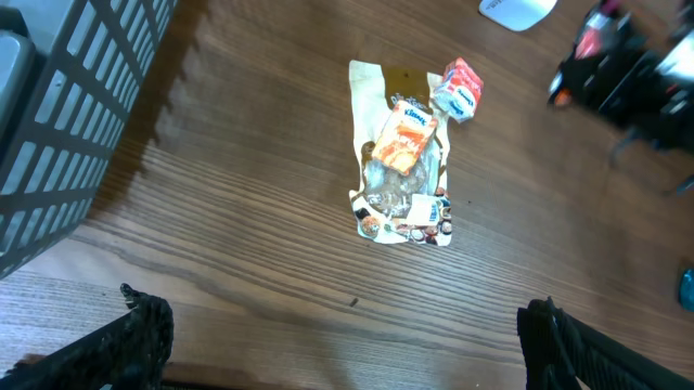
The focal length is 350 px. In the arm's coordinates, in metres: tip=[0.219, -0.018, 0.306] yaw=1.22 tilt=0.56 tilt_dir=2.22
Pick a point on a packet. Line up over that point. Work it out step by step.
Packet: pixel (401, 204)
Going straight down, the gripper lands at: (255, 226)
Offset right in the picture ~ 0.172 m
Offset up in the picture ~ 0.027 m
Picture right, in the arm's axes = (cos(yaw), sin(yaw)) = (cos(1.22), sin(1.22)) = (0.344, 0.939)
Picture up, in the arm's axes = (-sin(yaw), cos(yaw)) = (-0.939, 0.344)
Move = offset right * picture right + offset up * picture up = 0.172 * (0.344, 0.939) + 0.027 * (-0.939, 0.344) = (0.034, 0.171) m
New position = tip + move = (0.219, -0.018) + (0.034, 0.171) = (0.253, 0.153) m
Distance to move = sqrt(0.034**2 + 0.171**2) = 0.174 m
Lined up before moving (within 0.02 m)? 0.174 >= 0.02, so no
